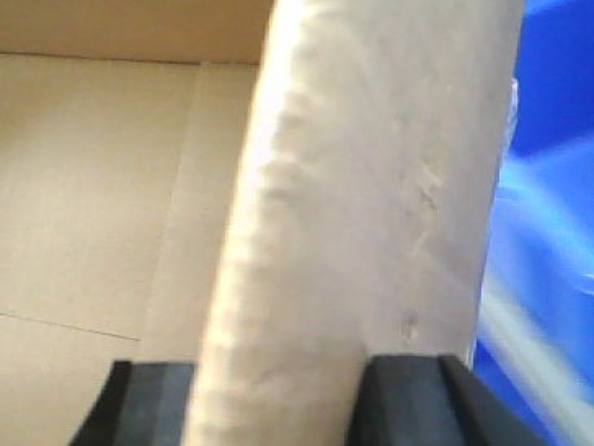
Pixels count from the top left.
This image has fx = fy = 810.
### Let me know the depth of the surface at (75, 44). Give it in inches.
14.3in.

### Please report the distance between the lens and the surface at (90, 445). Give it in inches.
3.6in.

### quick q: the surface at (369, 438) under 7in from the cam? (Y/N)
Y.

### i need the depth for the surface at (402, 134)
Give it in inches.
4.4in.

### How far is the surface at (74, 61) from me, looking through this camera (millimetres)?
379mm.

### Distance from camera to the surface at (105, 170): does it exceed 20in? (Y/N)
N.

